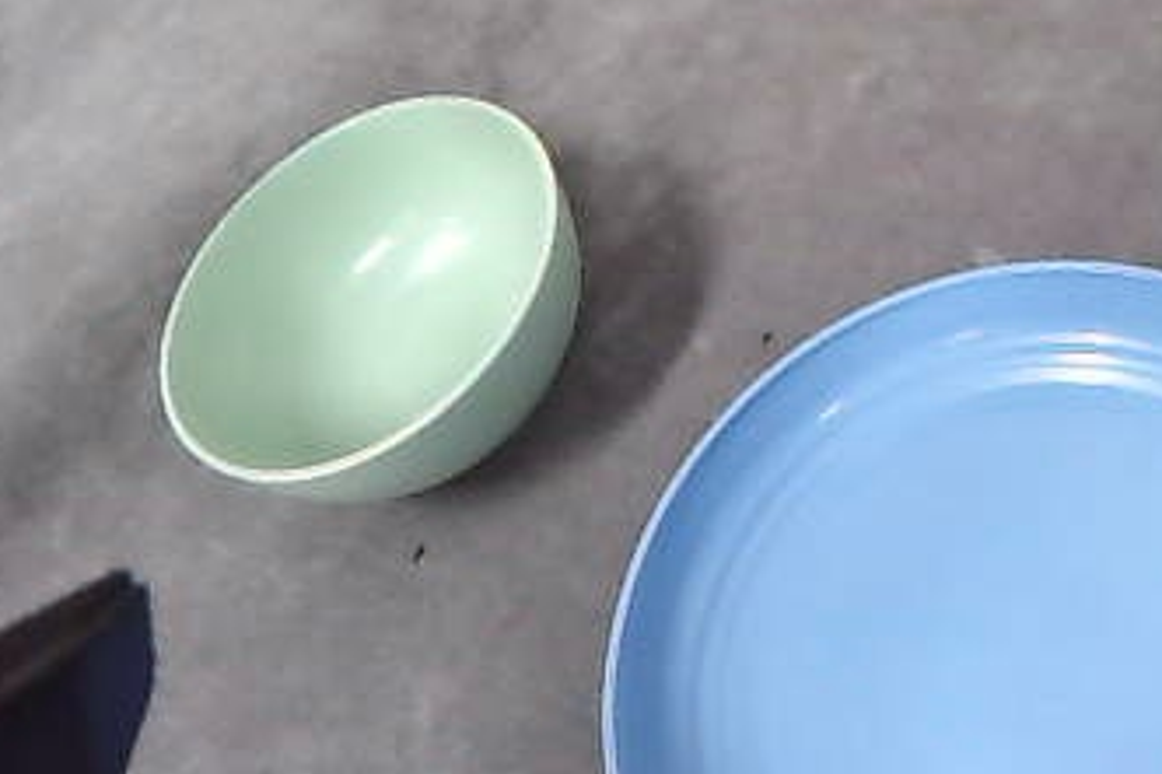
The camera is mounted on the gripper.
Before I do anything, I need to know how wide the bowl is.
about 13.2 cm
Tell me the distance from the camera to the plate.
about 37.1 cm
